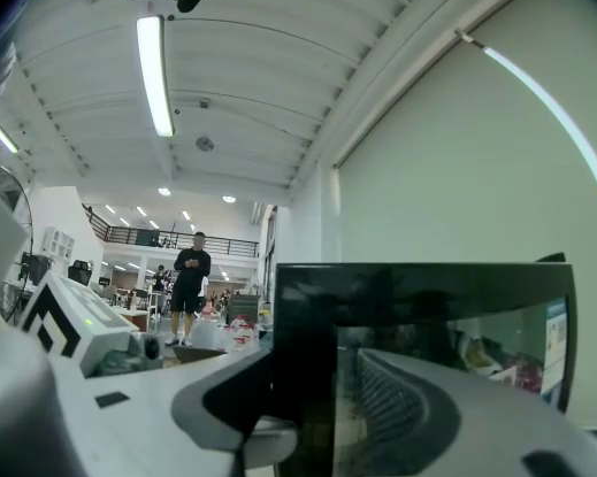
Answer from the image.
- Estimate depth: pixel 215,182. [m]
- approximately 2.647 metres
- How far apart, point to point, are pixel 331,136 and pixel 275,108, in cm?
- approximately 67.2 centimetres
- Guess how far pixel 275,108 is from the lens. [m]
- approximately 1.674 metres
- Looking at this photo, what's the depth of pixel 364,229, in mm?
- approximately 1387 millimetres
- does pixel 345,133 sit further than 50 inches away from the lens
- yes
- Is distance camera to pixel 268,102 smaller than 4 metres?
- yes
